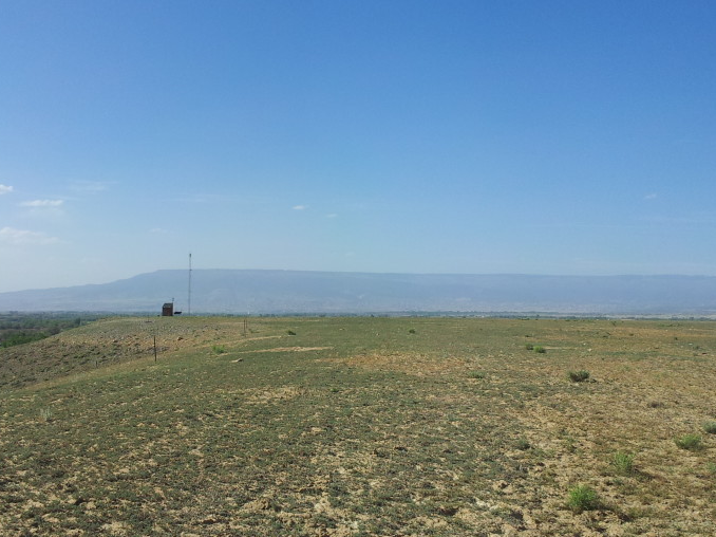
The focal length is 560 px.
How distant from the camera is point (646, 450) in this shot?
47.7ft

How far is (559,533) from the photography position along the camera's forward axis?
10.0 meters

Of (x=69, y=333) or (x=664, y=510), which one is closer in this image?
(x=664, y=510)

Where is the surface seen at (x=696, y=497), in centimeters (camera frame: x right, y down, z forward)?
(624, 429, 1148)

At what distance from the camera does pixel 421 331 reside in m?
53.2

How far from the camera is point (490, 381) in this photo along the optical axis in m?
24.7

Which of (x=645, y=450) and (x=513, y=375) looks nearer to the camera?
(x=645, y=450)

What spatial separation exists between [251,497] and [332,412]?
7649 mm

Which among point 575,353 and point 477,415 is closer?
point 477,415

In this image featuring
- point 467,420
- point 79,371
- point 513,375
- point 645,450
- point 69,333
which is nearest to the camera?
point 645,450

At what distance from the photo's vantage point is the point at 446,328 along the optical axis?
194 ft

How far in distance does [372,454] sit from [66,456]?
299 inches

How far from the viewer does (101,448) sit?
13883mm

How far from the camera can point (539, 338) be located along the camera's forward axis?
47359mm

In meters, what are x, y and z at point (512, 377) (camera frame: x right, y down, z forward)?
(6.55, 4.78, 25.47)

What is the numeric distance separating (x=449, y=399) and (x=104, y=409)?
12.4m

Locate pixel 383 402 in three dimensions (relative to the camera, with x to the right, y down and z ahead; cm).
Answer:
(83, 483, 2047)

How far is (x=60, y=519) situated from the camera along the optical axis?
9.57 m

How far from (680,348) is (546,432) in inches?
1083

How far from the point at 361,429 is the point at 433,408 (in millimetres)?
3734

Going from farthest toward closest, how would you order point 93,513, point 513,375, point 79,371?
point 79,371
point 513,375
point 93,513

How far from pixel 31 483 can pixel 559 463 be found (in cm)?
1175

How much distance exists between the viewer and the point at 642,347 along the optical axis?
132 feet
